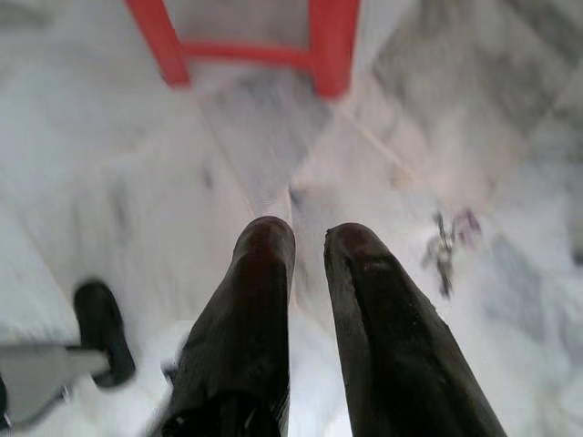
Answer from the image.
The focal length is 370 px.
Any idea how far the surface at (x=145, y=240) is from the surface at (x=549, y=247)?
Estimated: 719 mm.
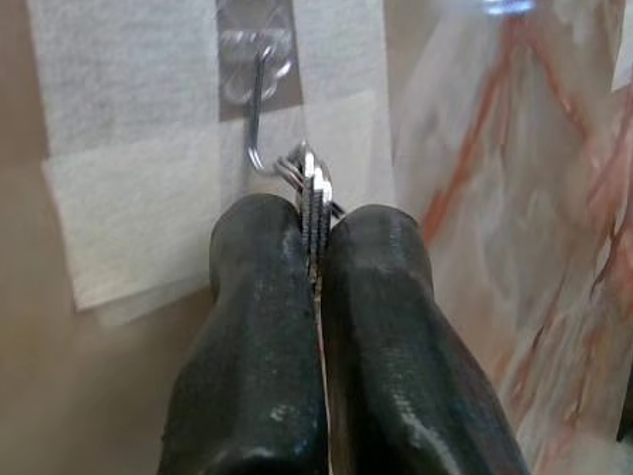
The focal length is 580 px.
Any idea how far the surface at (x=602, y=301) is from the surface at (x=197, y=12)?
Estimated: 374 mm.
